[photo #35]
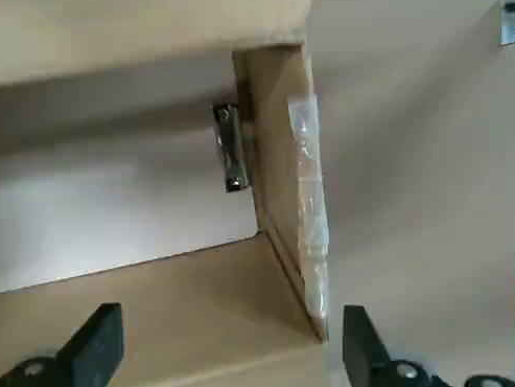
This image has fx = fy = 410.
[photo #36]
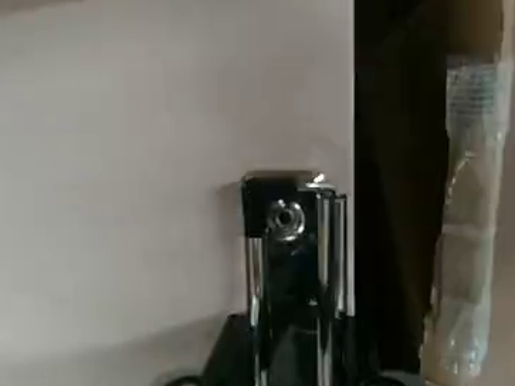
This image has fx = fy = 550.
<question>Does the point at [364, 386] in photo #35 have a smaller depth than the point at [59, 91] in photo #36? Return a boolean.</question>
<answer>true</answer>
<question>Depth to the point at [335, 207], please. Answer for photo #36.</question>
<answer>~14 cm</answer>
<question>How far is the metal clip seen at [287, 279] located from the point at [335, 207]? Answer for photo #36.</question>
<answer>~2 cm</answer>
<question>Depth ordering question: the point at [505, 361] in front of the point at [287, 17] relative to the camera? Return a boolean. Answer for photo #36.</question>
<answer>false</answer>
